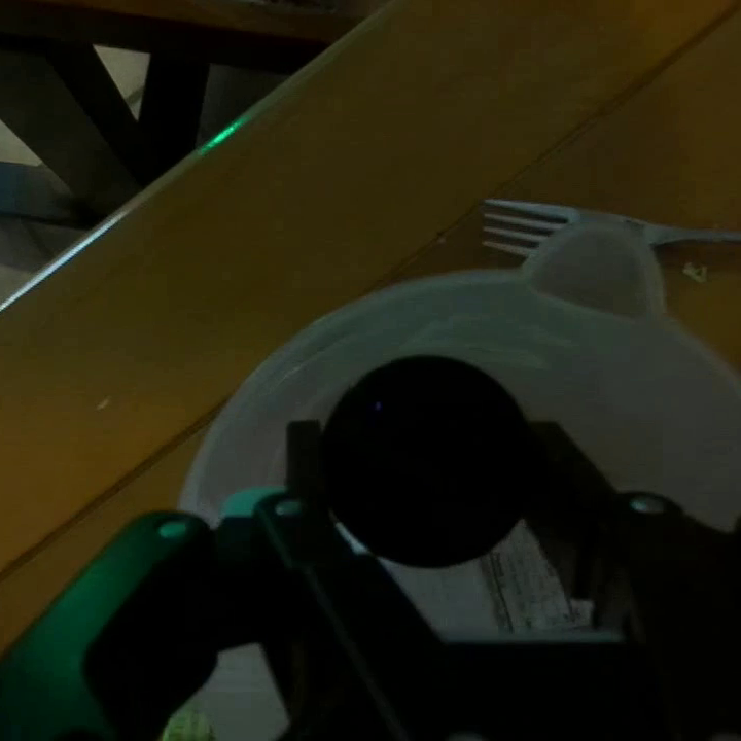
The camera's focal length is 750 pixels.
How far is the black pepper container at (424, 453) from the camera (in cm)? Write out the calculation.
Real span ≈ 4.4 cm
Edges: (427, 357), (427, 567)
Apparent span = 567 - 357 = 210 px
Distance = focal length * real span / apparent span = 750 * 4.4 / 210 = 15.7 cm
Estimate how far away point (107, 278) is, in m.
0.292
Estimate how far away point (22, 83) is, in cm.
61.8
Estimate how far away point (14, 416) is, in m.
0.289
